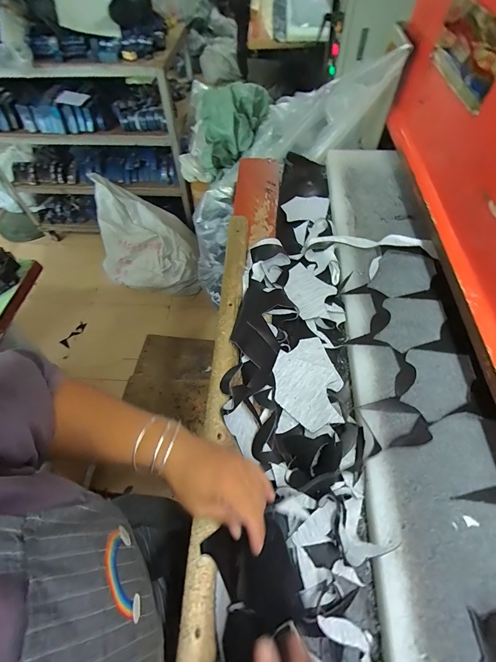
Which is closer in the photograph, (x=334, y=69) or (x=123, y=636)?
(x=123, y=636)

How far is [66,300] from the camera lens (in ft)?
5.83

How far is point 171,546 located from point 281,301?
1.445ft

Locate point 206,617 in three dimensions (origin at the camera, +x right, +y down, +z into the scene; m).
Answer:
(-0.045, 0.310, 0.332)

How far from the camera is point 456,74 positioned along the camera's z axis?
61.6 cm

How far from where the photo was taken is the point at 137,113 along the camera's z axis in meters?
1.45

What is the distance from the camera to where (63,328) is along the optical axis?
1.75 metres

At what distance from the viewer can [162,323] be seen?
70.90 inches

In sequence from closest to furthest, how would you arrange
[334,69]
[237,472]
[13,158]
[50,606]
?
[50,606] → [237,472] → [334,69] → [13,158]

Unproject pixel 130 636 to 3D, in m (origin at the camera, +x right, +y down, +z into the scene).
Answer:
(-0.083, 0.215, 0.216)

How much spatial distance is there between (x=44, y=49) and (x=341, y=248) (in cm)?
122.0

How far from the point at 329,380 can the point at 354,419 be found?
0.236 ft

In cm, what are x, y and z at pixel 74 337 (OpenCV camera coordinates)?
(-94.8, 3.3, 167.3)

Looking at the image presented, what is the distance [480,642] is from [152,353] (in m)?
1.44

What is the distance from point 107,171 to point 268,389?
182.1cm

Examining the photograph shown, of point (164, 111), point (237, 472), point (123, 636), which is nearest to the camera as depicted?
point (123, 636)

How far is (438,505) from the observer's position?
39.5cm

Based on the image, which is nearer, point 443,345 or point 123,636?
point 123,636

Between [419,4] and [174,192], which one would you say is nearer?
[419,4]

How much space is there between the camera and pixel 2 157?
1706 millimetres

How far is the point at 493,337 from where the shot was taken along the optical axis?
443 millimetres

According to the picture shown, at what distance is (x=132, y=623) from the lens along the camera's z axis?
8.72 inches

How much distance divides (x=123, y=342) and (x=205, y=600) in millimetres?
1595
